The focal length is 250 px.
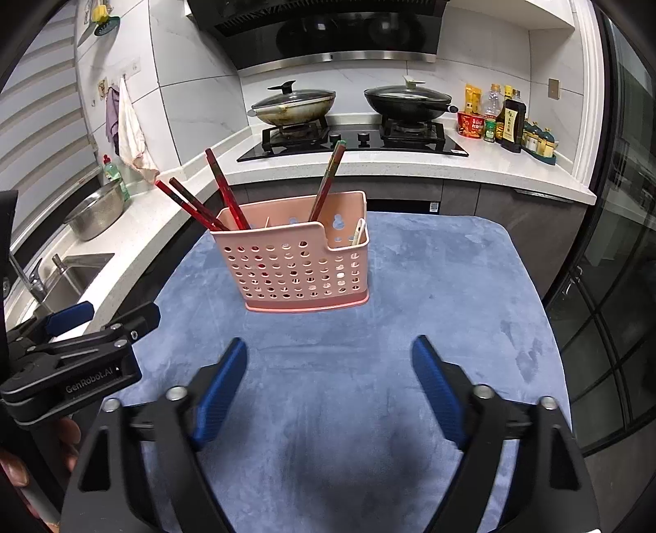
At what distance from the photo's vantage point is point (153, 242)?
47.6 centimetres

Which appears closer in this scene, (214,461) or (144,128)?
(214,461)

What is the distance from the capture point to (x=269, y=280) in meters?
0.329

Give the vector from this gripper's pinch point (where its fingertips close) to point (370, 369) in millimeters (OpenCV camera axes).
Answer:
(49, 77, 161)

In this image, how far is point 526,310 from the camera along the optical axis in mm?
311

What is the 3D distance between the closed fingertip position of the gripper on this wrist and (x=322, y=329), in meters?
0.214

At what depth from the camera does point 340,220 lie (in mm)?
330

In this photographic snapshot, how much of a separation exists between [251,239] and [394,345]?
21.7 cm

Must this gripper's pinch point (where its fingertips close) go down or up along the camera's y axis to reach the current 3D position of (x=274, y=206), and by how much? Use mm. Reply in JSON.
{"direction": "up", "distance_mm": 127}

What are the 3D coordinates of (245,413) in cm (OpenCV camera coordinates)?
(-10.1, 16.5, 26.1)

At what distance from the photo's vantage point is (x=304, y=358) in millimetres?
311

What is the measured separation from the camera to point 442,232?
46.2 cm

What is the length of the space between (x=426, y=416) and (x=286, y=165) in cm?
68.2

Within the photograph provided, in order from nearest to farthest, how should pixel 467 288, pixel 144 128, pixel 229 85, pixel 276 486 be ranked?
pixel 276 486
pixel 467 288
pixel 144 128
pixel 229 85

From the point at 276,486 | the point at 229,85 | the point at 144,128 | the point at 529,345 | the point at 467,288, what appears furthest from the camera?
the point at 229,85

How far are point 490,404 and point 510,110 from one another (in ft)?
3.607

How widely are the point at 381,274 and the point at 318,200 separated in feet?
0.567

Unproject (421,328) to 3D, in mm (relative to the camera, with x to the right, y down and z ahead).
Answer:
(124, 71, 322)

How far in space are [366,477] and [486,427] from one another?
0.215 m

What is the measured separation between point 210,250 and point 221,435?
378 millimetres

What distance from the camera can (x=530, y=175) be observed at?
0.563 m

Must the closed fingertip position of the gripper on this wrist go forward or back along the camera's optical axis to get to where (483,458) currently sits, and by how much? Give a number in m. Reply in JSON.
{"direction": "back", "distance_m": 0.083}

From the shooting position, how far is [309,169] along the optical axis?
0.664 meters

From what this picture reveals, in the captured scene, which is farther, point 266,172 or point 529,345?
point 266,172

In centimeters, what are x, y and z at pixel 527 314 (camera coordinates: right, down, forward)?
(30.8, 6.0, 30.5)

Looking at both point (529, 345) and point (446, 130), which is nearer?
point (529, 345)

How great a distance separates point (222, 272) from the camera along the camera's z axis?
445 mm
